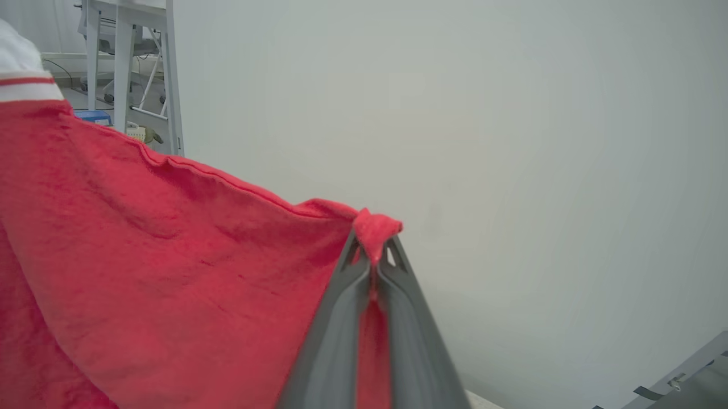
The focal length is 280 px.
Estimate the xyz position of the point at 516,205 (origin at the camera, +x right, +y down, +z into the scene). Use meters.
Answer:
(0.258, 0.002, 0.461)

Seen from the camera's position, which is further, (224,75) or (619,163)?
(224,75)

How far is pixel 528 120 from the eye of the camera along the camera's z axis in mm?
412

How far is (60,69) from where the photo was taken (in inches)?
89.90

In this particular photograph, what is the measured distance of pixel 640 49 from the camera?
332 millimetres

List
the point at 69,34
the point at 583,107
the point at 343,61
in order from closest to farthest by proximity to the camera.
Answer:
the point at 583,107
the point at 343,61
the point at 69,34

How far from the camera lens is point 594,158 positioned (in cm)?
39.3

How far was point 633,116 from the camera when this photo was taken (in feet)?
1.174

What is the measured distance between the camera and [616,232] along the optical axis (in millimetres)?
413

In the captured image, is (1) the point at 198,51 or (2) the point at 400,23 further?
(1) the point at 198,51

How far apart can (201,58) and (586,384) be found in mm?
1067

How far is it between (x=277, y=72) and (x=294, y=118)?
0.312 ft

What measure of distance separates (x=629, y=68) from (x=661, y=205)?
0.648 ft

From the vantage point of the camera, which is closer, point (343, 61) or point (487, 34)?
point (487, 34)

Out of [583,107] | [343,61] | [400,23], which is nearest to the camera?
[583,107]

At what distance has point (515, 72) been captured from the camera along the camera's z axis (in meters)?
0.398

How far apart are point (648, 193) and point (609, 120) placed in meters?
0.121

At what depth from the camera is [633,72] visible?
1.124ft

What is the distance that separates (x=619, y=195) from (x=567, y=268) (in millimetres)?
141

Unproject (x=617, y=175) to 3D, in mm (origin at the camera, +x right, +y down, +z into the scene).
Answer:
(368, -41, 388)

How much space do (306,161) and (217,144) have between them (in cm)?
27.7

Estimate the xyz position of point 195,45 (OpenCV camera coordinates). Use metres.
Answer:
(-0.381, -0.364, 0.627)

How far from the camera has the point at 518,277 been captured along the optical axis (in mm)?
503
